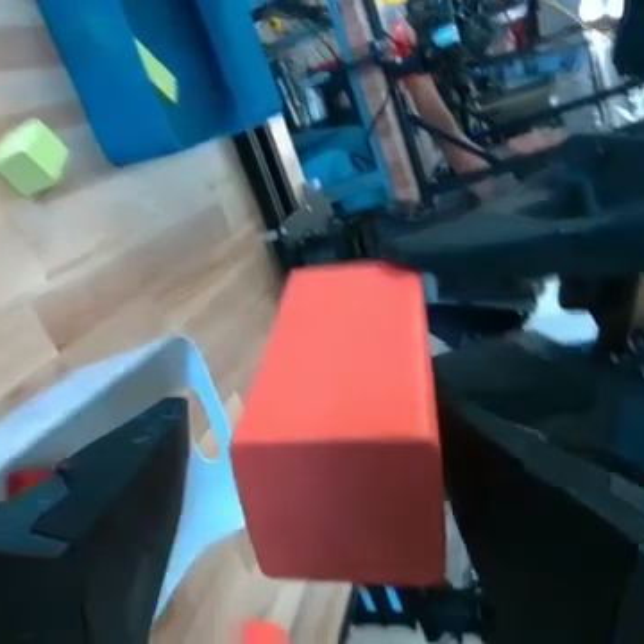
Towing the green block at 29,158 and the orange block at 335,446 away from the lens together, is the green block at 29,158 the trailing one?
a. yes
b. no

b.

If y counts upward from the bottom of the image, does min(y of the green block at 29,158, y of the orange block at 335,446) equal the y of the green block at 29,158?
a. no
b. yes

a.

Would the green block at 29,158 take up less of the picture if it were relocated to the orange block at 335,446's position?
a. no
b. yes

a.

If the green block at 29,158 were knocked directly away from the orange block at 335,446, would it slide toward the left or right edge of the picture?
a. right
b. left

b.

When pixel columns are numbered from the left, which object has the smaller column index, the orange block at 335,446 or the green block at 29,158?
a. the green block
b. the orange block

a.

